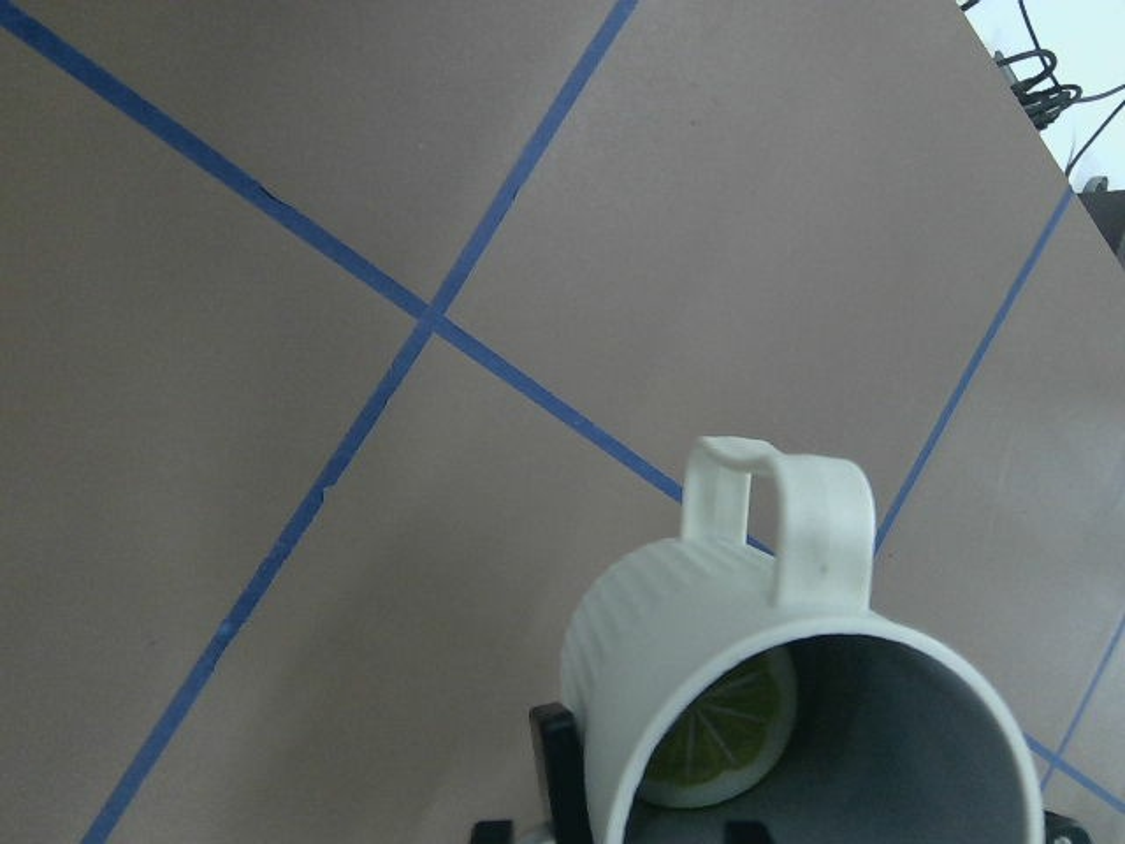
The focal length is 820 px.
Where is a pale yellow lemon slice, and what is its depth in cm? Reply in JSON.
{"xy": [719, 735], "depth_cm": 24.4}
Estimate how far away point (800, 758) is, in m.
0.243
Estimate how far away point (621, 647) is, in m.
0.209
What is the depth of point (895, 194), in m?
0.576
